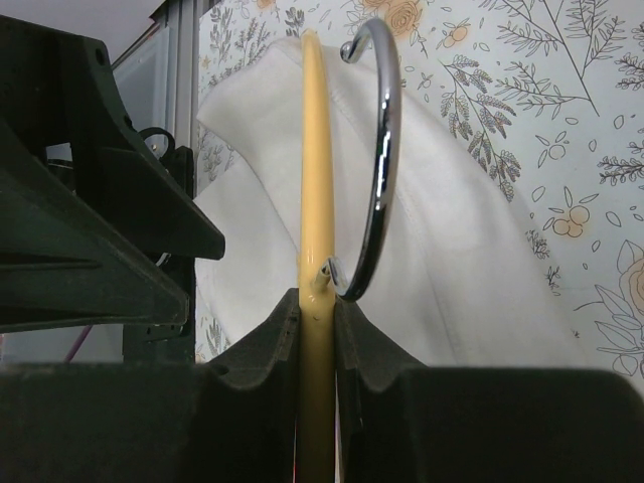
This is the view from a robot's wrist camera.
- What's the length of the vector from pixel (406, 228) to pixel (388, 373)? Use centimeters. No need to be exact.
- about 16 cm
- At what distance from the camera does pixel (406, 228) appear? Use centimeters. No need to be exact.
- about 23 cm
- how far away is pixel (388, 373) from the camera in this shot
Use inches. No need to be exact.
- about 3 in
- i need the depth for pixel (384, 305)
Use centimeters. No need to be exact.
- about 22 cm
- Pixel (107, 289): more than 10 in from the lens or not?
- no
